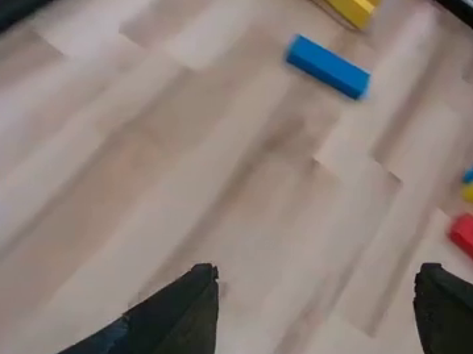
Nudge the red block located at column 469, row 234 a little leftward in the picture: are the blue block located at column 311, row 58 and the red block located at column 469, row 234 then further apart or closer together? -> Closer together.
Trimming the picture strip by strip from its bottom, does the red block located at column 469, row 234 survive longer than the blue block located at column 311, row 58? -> No.
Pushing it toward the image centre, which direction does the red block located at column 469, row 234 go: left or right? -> Left.
